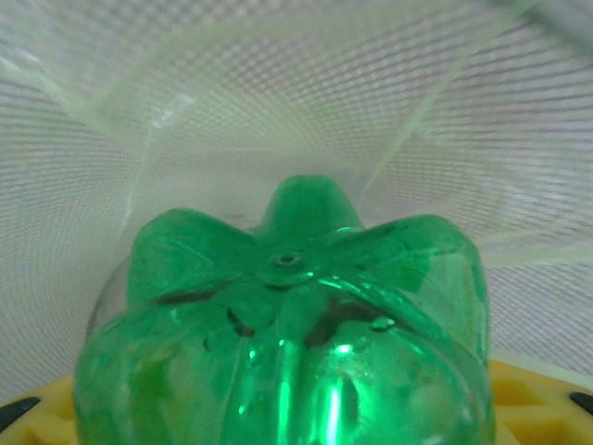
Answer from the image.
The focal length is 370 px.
Does the camera see the point at <97, 227> from a shorter distance than the point at <574, 194>?
No
distance camera the point at <307, 163>
Say it as you would aloud.
Fifteen centimetres
How far does the point at <546, 421> lie from the point of view of this shot? Say it as you would aloud.
Six centimetres
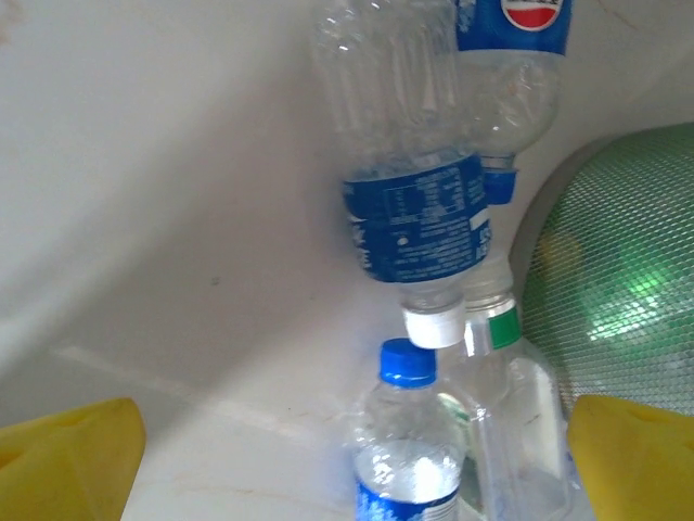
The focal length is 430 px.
Does the camera see the point at <153, 24> from a shorter distance than the point at <348, 326>?
Yes
distance camera the point at <647, 288>
Say it as you would aloud.
Twenty centimetres
How far does the point at <46, 79> lie from the point of view of this shot? Say it as you would aloud.
Sixteen centimetres
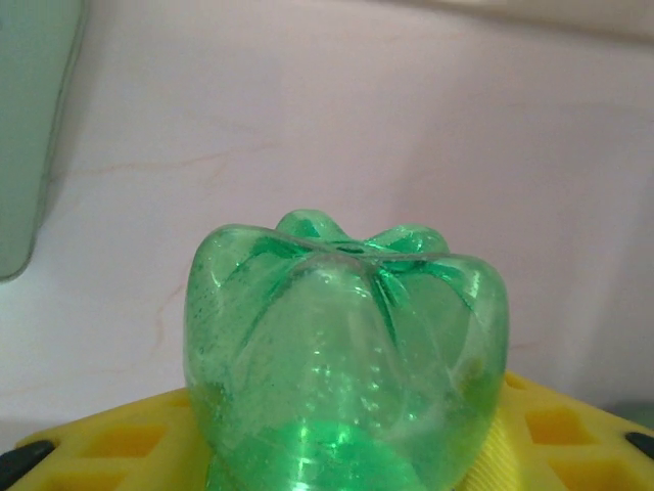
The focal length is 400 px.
distance camera the point at <383, 177>
Say it as you would aloud.
Thirty-three centimetres
How far does the point at <219, 63> lie from the point of view of this shot? Say it as you would aloud.
Thirty-four centimetres
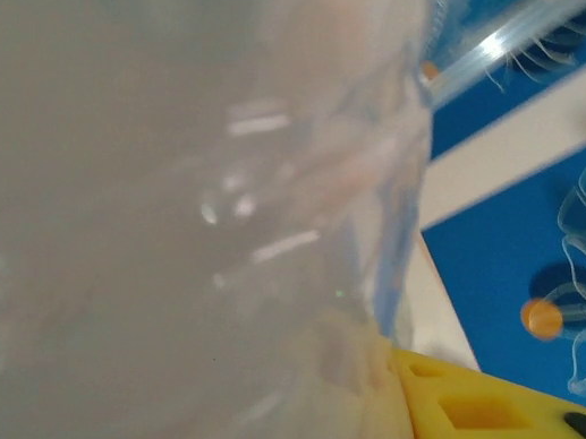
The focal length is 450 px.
distance camera the point at <510, 397>
Say it as you would aloud.
Seven centimetres
How far does the point at <481, 118> lie from the point of view of this shot? Say it as you would aloud.
Eighty-four centimetres
